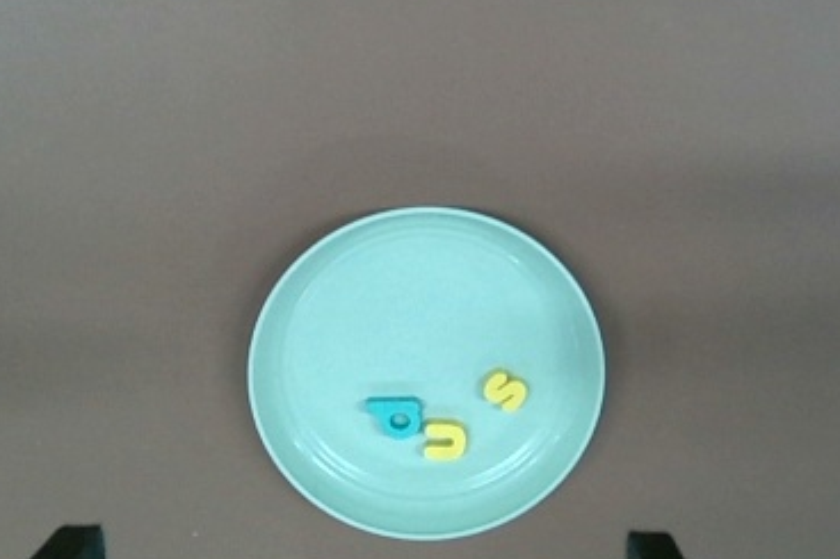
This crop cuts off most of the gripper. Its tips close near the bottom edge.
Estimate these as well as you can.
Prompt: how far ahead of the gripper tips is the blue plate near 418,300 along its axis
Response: 0.34 meters.

